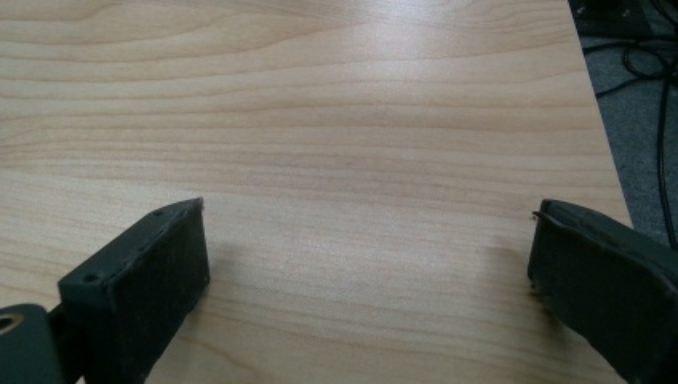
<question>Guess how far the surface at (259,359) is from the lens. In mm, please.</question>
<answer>88 mm.</answer>
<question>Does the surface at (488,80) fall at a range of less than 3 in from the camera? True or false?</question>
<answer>False.</answer>
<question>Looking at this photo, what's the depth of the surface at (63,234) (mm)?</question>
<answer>104 mm.</answer>
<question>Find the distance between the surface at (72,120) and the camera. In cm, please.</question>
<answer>12.4 cm.</answer>
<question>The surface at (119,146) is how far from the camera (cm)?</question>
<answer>11.9 cm.</answer>
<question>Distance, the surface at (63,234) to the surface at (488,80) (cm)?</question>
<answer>15.2 cm.</answer>
